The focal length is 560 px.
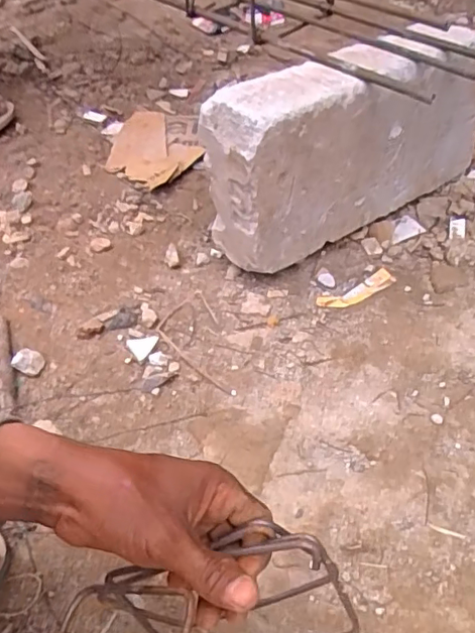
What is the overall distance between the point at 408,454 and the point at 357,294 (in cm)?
24.0

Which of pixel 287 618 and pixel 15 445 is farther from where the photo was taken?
pixel 287 618

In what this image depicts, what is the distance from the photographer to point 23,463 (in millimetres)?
311

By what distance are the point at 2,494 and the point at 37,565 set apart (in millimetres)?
218

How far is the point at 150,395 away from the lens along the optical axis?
62.6 centimetres

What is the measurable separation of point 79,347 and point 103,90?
698 millimetres

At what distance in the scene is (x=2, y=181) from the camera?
0.973 metres

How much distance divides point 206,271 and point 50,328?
211mm

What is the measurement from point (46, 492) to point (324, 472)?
0.283 metres

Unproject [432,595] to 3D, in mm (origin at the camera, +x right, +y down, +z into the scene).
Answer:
(160, 229, 438)

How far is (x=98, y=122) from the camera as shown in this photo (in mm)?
1079

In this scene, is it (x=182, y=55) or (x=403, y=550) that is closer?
(x=403, y=550)

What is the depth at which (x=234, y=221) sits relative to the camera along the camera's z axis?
68.0 centimetres

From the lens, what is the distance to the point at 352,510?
49.0cm

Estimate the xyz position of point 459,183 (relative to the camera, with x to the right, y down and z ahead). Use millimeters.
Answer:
(335, -199, 841)

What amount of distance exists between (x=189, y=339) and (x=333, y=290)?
192 mm

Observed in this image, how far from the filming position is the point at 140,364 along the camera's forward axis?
2.170ft

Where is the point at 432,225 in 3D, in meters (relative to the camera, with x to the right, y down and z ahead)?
(0.280, -0.130, 0.799)

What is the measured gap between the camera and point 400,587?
0.449 m

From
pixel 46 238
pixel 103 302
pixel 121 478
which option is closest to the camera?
pixel 121 478

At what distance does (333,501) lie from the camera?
1.626 ft

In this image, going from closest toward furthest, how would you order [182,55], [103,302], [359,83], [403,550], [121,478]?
1. [121,478]
2. [403,550]
3. [359,83]
4. [103,302]
5. [182,55]
